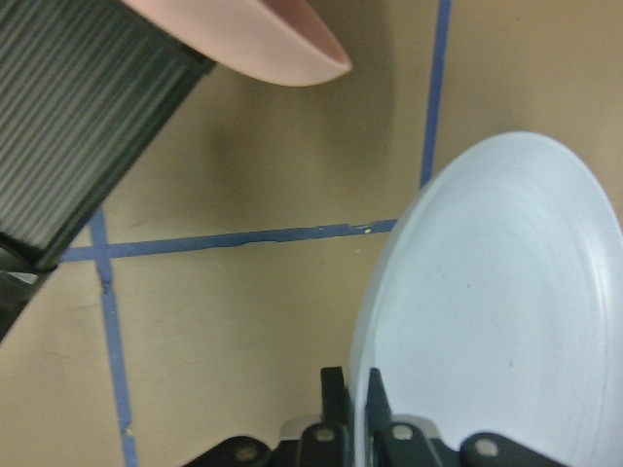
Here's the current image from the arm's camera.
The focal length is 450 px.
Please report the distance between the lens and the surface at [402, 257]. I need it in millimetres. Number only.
167

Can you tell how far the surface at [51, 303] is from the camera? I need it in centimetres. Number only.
30

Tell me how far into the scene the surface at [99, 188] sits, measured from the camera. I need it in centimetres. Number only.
28

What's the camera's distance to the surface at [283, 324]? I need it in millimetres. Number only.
361

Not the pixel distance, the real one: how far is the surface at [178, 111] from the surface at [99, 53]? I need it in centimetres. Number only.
5

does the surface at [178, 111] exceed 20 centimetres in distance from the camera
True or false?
true

